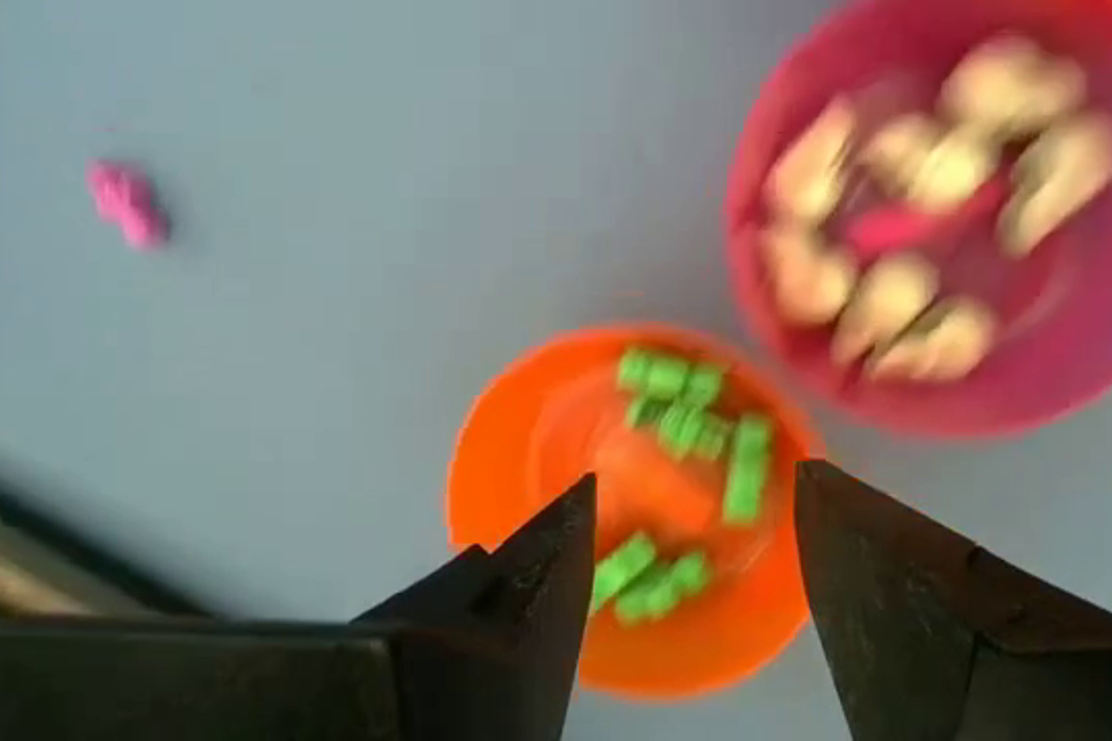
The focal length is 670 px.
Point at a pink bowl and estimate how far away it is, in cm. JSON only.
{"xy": [973, 206], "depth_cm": 20.3}
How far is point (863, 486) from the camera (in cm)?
9.2
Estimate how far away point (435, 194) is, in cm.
24.9
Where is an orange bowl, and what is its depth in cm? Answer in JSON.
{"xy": [633, 505], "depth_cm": 24.7}
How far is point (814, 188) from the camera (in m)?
0.202
